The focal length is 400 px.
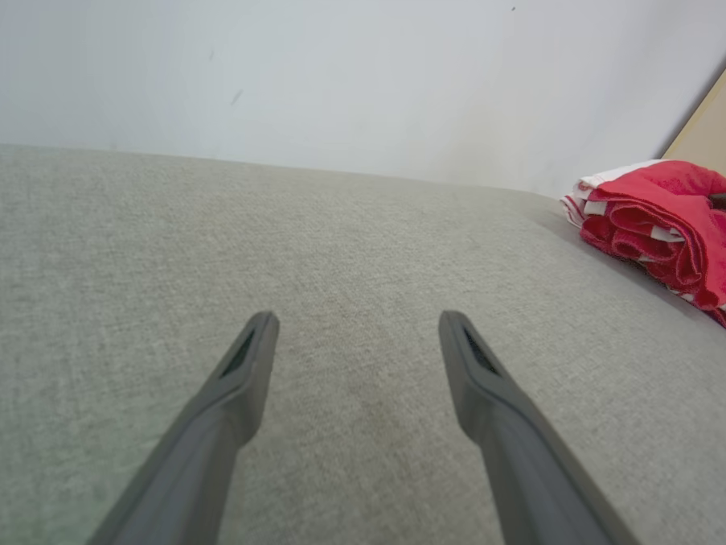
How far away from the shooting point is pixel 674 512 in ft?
0.42

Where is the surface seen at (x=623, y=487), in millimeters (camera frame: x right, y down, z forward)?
(84, 69, 129)

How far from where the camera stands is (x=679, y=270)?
290 millimetres

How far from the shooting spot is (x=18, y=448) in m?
0.08

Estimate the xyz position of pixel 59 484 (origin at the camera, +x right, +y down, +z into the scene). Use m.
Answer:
(-0.059, 0.042, 0.074)

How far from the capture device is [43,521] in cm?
6.9

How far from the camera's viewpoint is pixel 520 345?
178mm

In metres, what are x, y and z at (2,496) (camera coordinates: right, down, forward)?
(-0.067, 0.042, 0.070)

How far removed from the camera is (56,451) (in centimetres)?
7.9

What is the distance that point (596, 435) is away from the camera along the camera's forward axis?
0.14 m

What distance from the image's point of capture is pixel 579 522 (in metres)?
0.06

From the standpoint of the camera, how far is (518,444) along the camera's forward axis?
0.07 m
